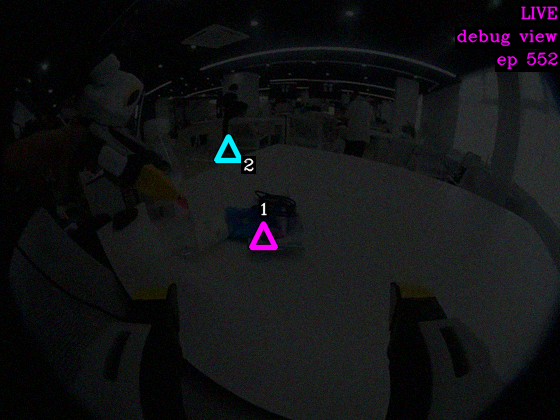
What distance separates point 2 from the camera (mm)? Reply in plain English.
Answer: Along the camera's viewing axis, point 2 is 3763 millimeters out.
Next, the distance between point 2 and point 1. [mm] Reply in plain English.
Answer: The distance of point 2 from point 1 is about 3809 millimeters.
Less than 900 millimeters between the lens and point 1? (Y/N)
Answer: Y
